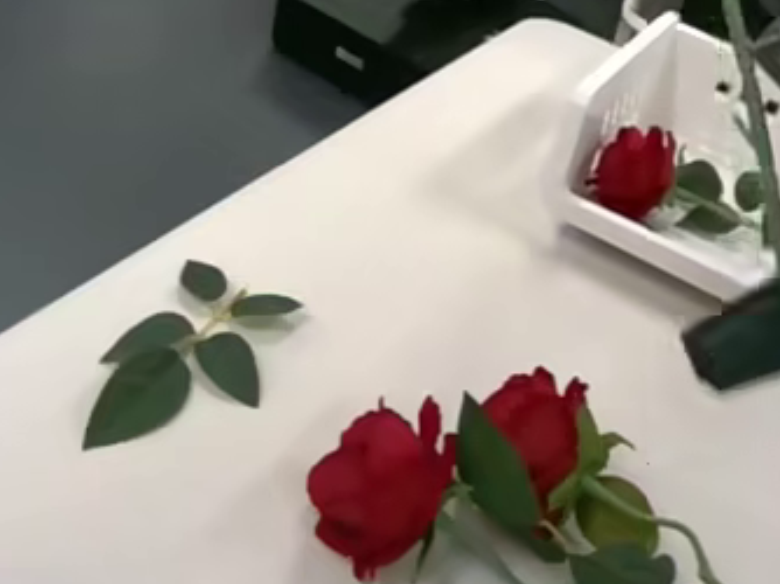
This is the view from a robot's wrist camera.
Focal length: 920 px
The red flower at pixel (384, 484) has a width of 83 mm.
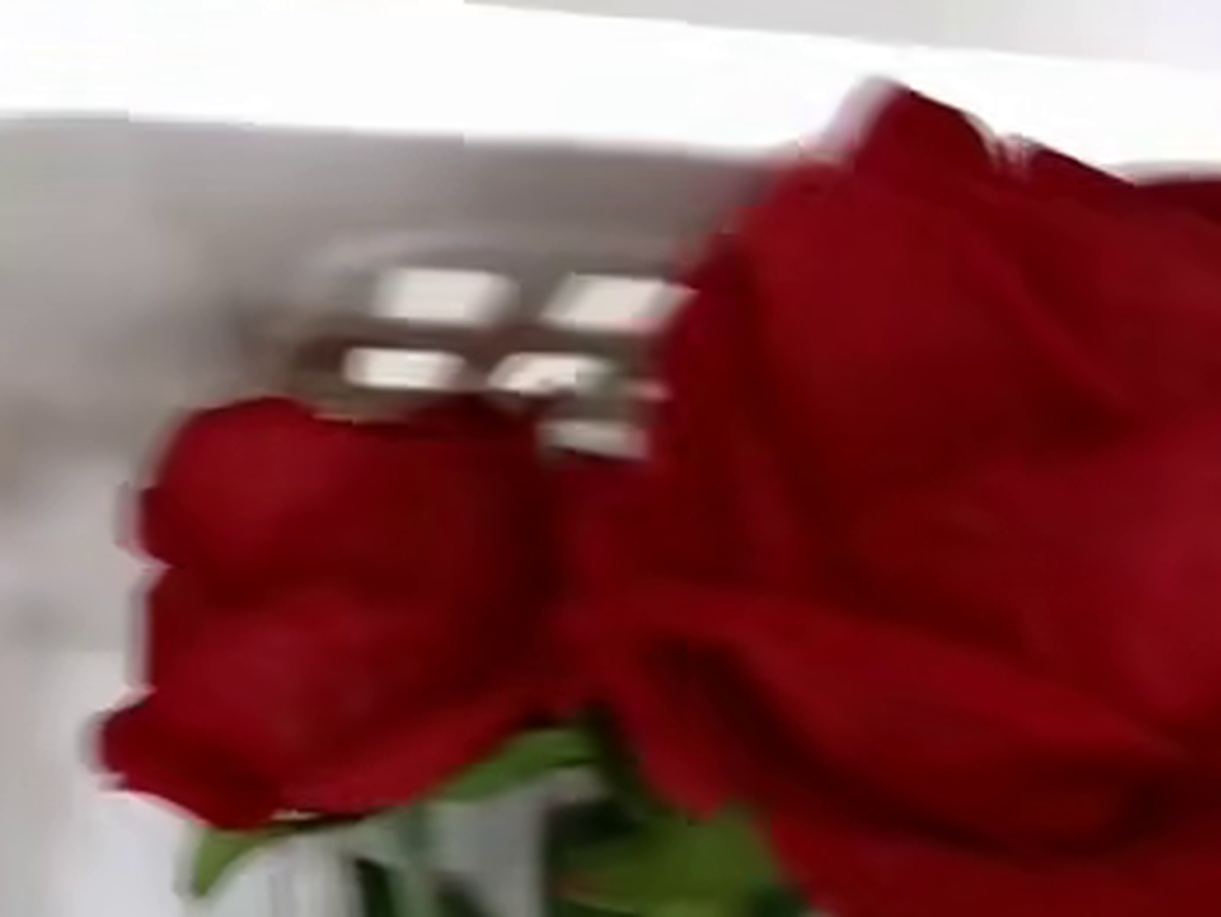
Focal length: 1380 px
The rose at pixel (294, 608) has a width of 59 mm.
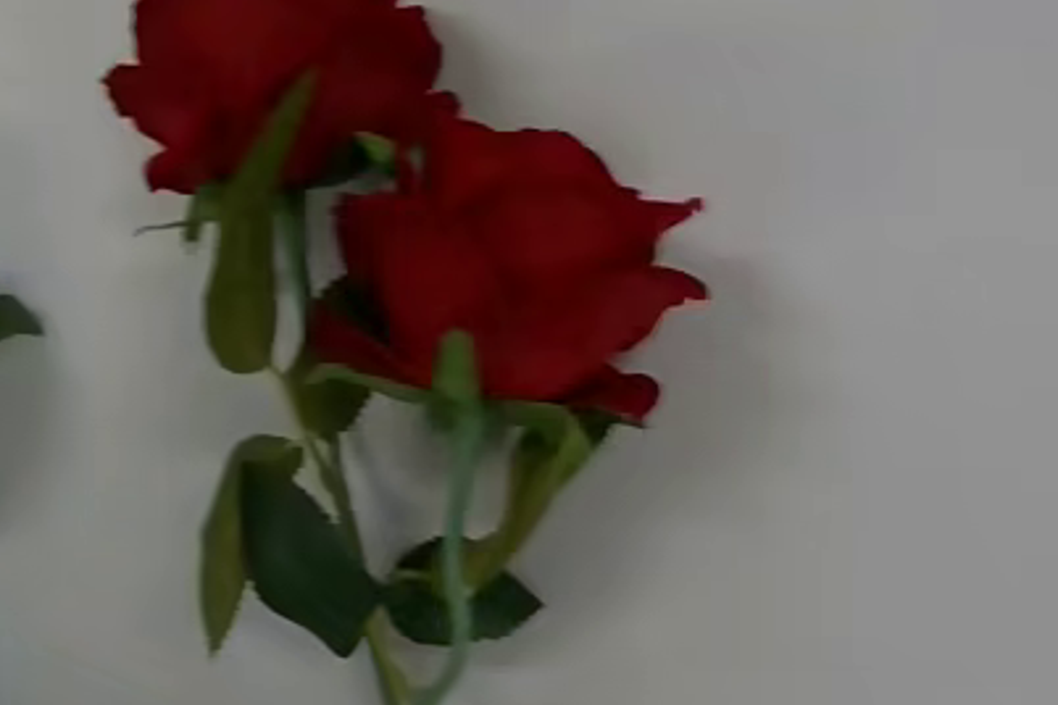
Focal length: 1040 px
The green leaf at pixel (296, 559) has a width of 26 mm.
